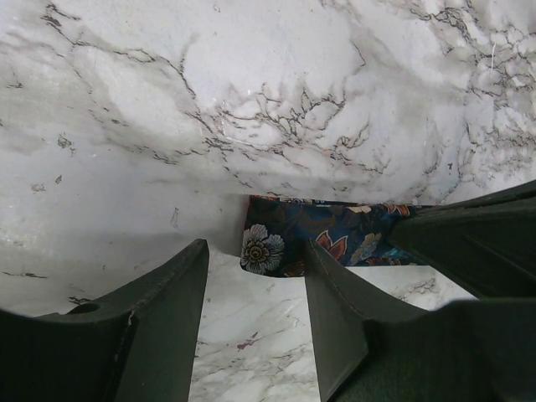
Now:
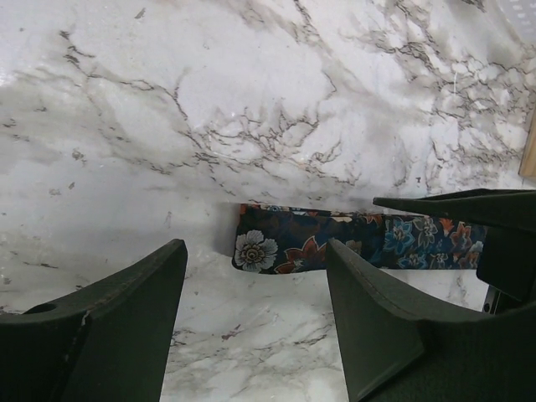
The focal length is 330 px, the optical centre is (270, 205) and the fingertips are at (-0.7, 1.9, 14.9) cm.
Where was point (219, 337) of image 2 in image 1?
[235, 347]
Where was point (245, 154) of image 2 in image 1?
[263, 139]
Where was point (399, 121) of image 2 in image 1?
[432, 100]
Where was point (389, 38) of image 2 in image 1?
[425, 3]
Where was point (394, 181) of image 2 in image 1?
[424, 168]
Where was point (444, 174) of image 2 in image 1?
[477, 160]
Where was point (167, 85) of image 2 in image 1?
[170, 56]
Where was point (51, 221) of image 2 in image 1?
[35, 223]
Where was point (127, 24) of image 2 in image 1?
out of view
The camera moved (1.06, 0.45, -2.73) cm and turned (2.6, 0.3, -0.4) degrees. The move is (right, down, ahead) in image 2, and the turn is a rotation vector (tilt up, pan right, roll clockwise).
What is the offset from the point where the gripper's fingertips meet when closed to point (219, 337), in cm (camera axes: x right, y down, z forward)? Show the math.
In image 1: (235, 347)
Lens distortion: small
With the camera's turn undone = (235, 347) rotated by (-2.6, -0.3, 0.4) degrees = (231, 365)
Disparity in y = 365 - 337 = 28 px
Pixels from centre = 365 - 205 = 160 px
Depth = (focal length × move down - pixels from centre × move ahead) / disparity = (330 × 0.45 - 160 × (-2.73)) / 28 = (148.5 - (-436.8)) / 28 = 585.3 / 28 = 20.9 cm
Right of the camera ≈ -3.3 cm
Down from the camera ≈ 8.5 cm
Offset = (right, down, depth) - fingertips = (-3.3, 8.5, 20.9) - (-0.7, 1.9, 14.9) = (-2.6, 6.6, 6.0) cm
Would closing now pinch that exact spot? no
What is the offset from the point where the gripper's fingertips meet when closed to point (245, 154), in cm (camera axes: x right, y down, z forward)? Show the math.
In image 1: (263, 139)
Lens distortion: small
With the camera's turn undone = (263, 139) rotated by (-2.6, -0.3, 0.4) degrees = (262, 154)
Disparity in x = 262 - 245 = 17 px
Pixels from centre = 262 - 270 = -8 px
Depth = (focal length × move right - pixels from centre × move ahead) / disparity = (330 × 1.06 - (-8) × (-2.73)) / 17 = (349.8 - 21.84) / 17 = 327.96 / 17 = 19.3 cm
Right of the camera = (x - centre x) × depth / focal length = (245 - 270) × 19.3 / 330 = -1.5 cm
Down from the camera = (y - centre y) × depth / focal length = (154 - 205) × 19.3 / 330 = -3.0 cm
Offset = (right, down, depth) - fingertips = (-1.5, -3.0, 19.3) - (-0.7, 1.9, 14.9) = (-0.8, -4.9, 4.4) cm
Would closing now pinch that exact spot? no
